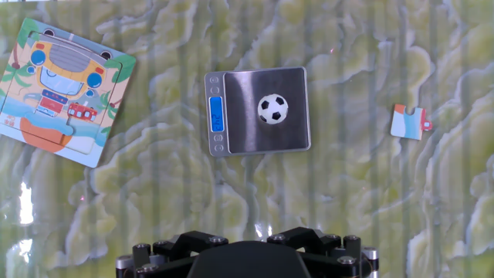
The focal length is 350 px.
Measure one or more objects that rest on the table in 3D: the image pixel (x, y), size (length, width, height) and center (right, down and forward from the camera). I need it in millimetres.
1. silver digital scale: [257, 111]; [128, 106, 50]; [14, -35, 430] mm

